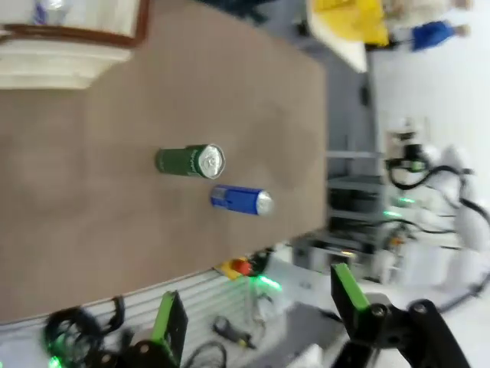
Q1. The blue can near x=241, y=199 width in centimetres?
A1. 5.1 centimetres

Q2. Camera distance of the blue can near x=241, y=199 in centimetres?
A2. 55.5 centimetres

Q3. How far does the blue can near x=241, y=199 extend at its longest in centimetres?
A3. 14.2 centimetres

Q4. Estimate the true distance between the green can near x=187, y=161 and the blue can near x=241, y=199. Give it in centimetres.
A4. 16.5 centimetres

